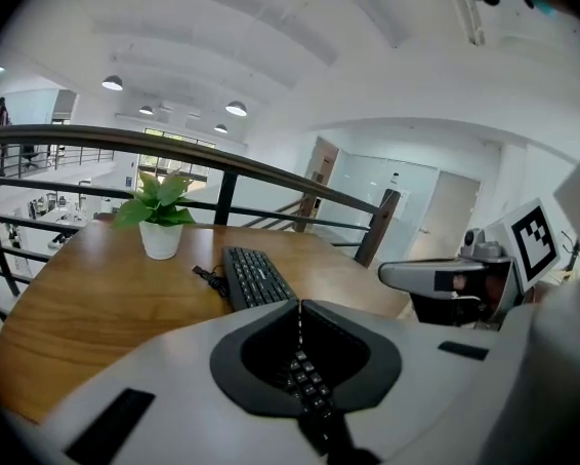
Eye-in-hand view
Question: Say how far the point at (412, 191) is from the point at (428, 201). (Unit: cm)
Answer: That's roughly 45.0 cm.

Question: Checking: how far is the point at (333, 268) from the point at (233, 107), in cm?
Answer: Estimated: 407.3 cm.

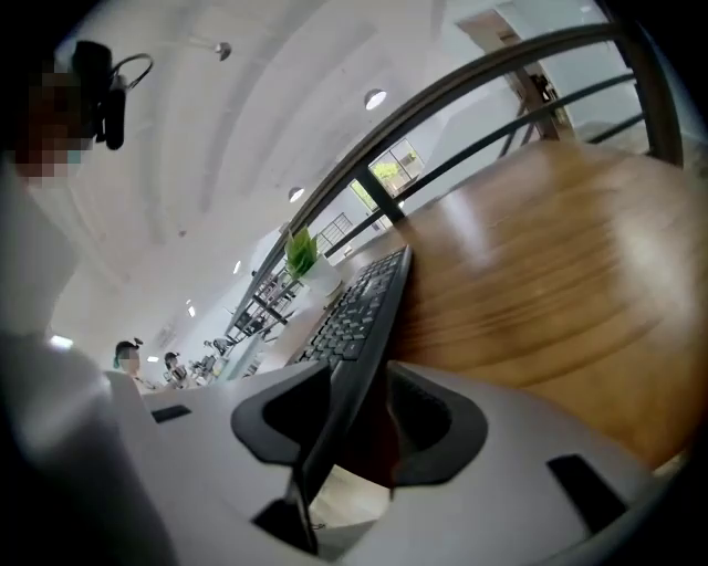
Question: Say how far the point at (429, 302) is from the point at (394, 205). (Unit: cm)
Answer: That's roughly 47.2 cm.

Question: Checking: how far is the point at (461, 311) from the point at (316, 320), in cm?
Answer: Estimated: 34.9 cm.

